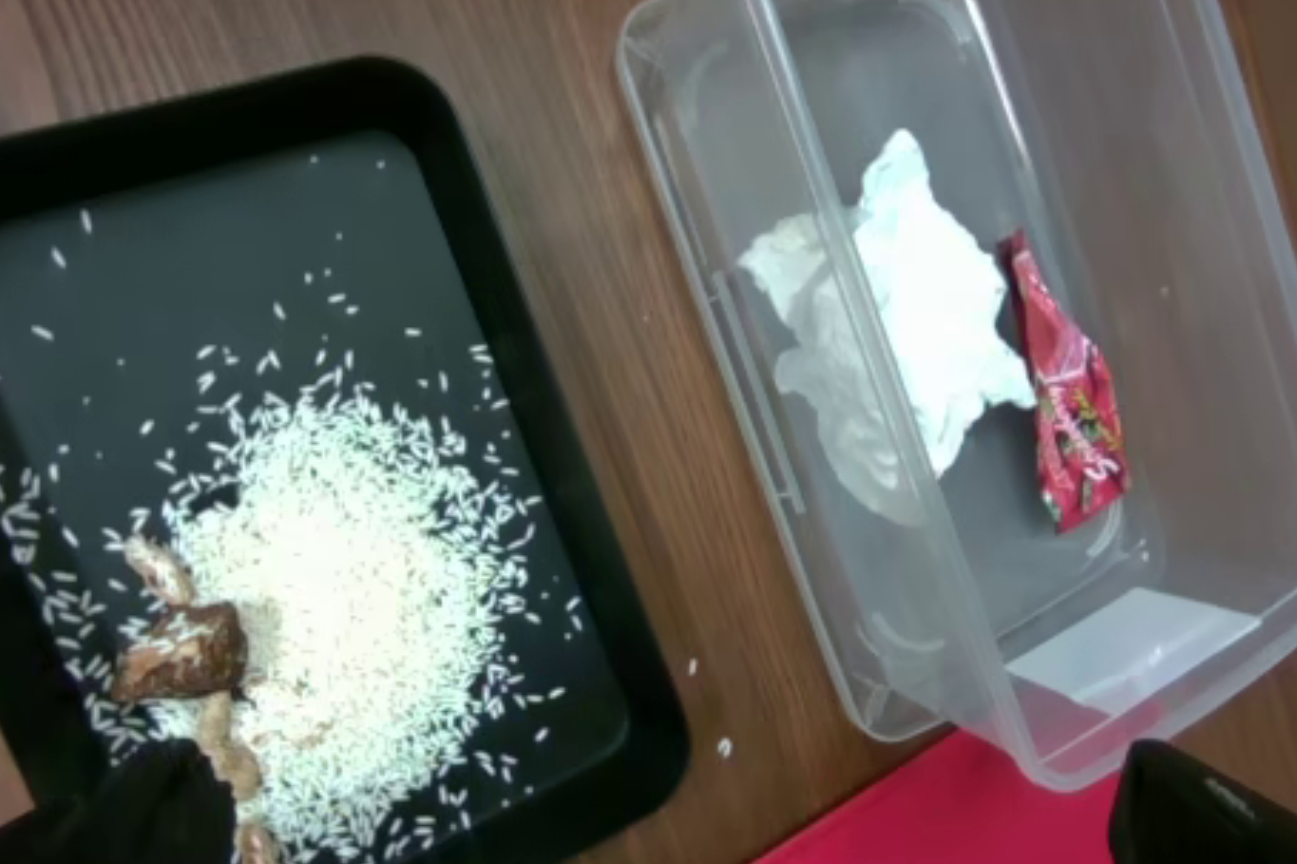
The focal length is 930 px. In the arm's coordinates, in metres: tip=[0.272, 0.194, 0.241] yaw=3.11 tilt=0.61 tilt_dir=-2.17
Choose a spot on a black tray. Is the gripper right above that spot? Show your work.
Black tray: pixel (280, 178)
Spot straight below the gripper: (420, 582)
Offset right in the image ≈ -0.051 m
Offset up in the image ≈ 0.141 m
Image right, in the arm's axes = (cos(yaw), sin(yaw)) = (cos(3.11), sin(3.11)) = (-1.000, 0.032)
Image up, in the arm's axes = (-sin(yaw), cos(yaw)) = (-0.032, -1.000)
Move = offset right × image right + offset up × image up = -0.051 × (-1.000, 0.032) + 0.141 × (-0.032, -1.000) = (0.046, -0.143) m
New position = tip + move = (0.272, 0.194) + (0.046, -0.143) = (0.318, 0.051) m
Length of the move = √(0.046² + (-0.143)²) = 0.150 m
Lined up (within 0.02 m)? 0.150 ≥ 0.02, so no
